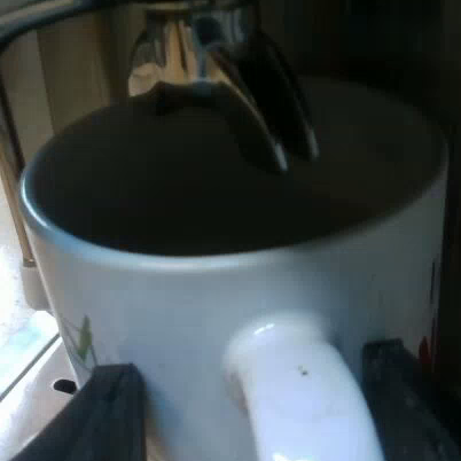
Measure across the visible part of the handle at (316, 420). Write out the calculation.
Real size ≈ 1.6 cm
Edges: (254, 437), (366, 407)
Size in the image = √((366 − 254)² + (437 − 407)²) = 116 px
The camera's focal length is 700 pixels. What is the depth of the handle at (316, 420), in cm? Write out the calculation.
Distance = focal length × real size ÷ size in the image = 700 × 1.6 ÷ 116 = 9.7 cm
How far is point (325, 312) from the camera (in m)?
0.12
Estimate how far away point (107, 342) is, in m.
0.12
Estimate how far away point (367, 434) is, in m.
0.09
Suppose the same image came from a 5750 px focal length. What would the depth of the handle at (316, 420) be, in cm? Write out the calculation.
Distance = focal length × real size ÷ size in the image = 5750 × 1.6 ÷ 116 = 79.3 cm
